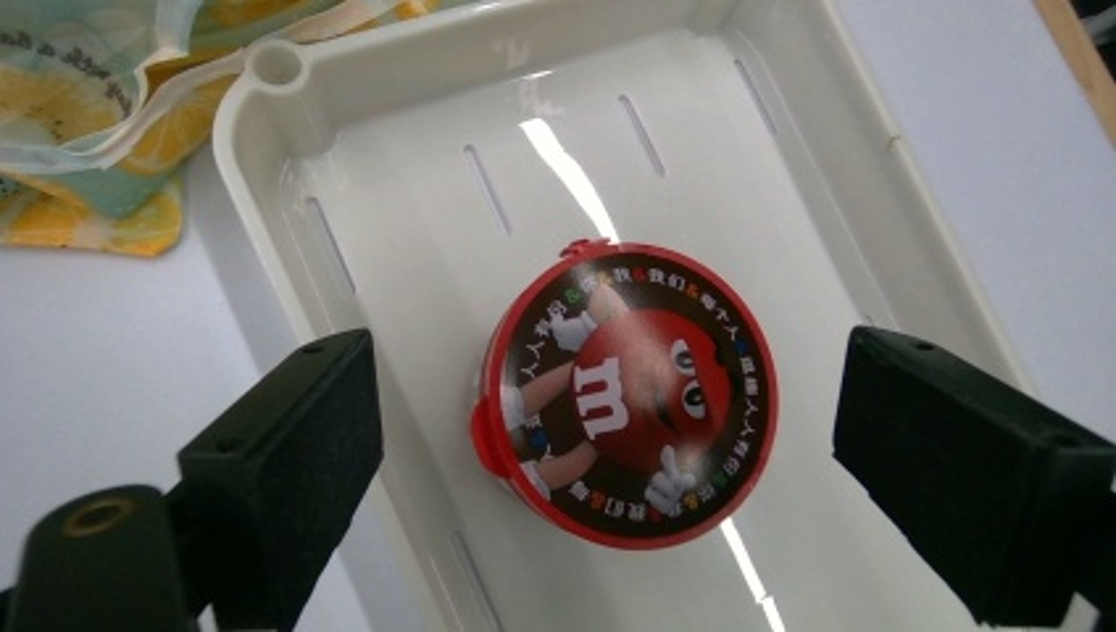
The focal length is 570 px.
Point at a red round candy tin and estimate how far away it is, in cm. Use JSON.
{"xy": [625, 409], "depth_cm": 11.6}
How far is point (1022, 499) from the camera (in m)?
0.06
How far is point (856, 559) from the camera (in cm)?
20.4
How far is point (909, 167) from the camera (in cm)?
19.7
